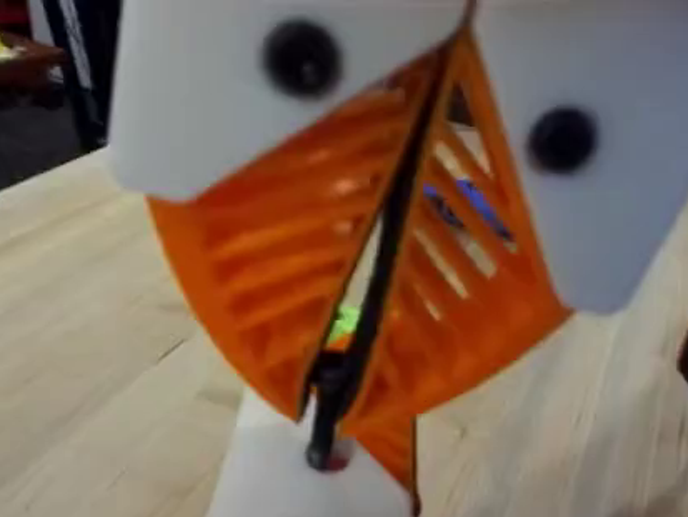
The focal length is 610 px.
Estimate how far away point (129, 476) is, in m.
0.339
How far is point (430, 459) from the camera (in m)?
0.359
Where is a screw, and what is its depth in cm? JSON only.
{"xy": [300, 57], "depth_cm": 8.0}
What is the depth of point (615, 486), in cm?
34.9
